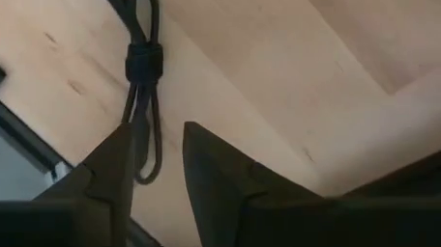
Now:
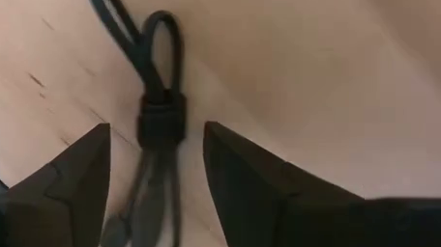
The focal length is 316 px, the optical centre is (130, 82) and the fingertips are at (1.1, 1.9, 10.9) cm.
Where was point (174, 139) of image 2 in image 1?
[154, 76]
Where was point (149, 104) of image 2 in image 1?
[134, 48]
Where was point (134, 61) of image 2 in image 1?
[124, 19]
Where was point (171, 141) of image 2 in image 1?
[152, 77]
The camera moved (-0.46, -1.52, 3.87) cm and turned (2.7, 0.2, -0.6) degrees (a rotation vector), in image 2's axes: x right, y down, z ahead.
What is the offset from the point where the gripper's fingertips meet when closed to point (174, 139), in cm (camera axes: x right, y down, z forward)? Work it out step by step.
Same point in image 1: (154, 76)
Lens distortion: small
Without the rotation = (154, 76) rotated by (-2.7, -0.2, 0.6) degrees = (153, 91)
Disparity in y = 91 - 139 = -48 px
Pixels from centre = 91 - 82 = 9 px
Depth = (focal length · move down - pixels from centre · move ahead) / disparity = (316 · (-1.52) - 9 · 3.87) / (-48) = (-480.32 - 34.83) / (-48) = -515.15 / (-48) = 10.7 cm
Right of the camera = (x - centre x) · depth / focal length = (174 - 130) · 10.7 / 316 = 1.5 cm
Down from the camera = (y - centre y) · depth / focal length = (139 - 82) · 10.7 / 316 = 1.9 cm
From the fingertips = (right, down, depth) - fingertips = (1.5, 1.9, 10.7) - (1.1, 1.9, 10.9) = (0.4, 0.0, -0.2) cm
Between the fingers? yes
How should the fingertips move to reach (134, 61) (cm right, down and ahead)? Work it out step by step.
Same point in image 1: (124, 19)
Lens distortion: small
Without the rotation = (124, 19) rotated by (-2.7, -0.2, 0.6) degrees = (124, 34)
Disparity in y = 34 - 61 = -27 px
Pixels from centre = 34 - 82 = -48 px
Depth = (focal length · move down - pixels from centre · move ahead) / disparity = (316 · (-1.52) - (-48) · 3.87) / (-27) = (-480.32 - (-185.76)) / (-27) = -294.56 / (-27) = 10.9 cm
Right of the camera = (x - centre x) · depth / focal length = (134 - 130) · 10.9 / 316 = 0.1 cm
Down from the camera = (y - centre y) · depth / focal length = (61 - 82) · 10.9 / 316 = -0.7 cm
From the fingertips = (right, down, depth) - fingertips = (0.1, -0.7, 10.9) - (1.1, 1.9, 10.9) = (-1.0, -2.6, 0.0) cm
Between the fingers? no
